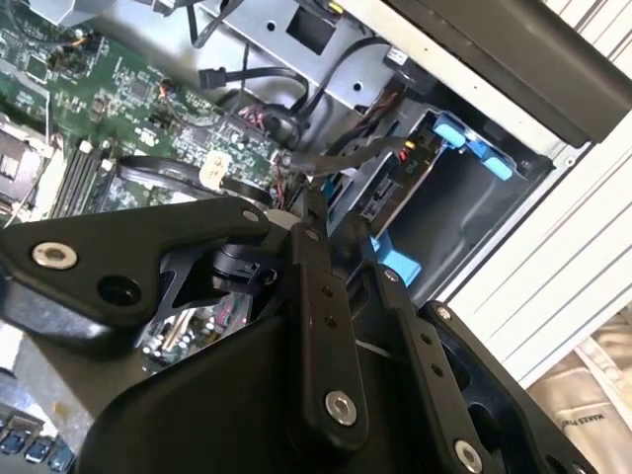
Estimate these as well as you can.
Find the distance between the spot at (x=399, y=281) and the spot at (x=348, y=219). (in m) Leave out the unit.
0.037
How far does the camera sit from the spot at (x=43, y=76)? (in m) Leave out the unit.
0.308
What's the 3D distance the spot at (x=574, y=339) to the spot at (x=355, y=409)? (in m) Leave out the unit.
0.491
how far is it the spot at (x=43, y=76) to the spot at (x=269, y=419)
(in m) Leave out the unit.
0.357
What distance is the spot at (x=574, y=339) from the camera at? (in m) Leave out the unit.
0.448
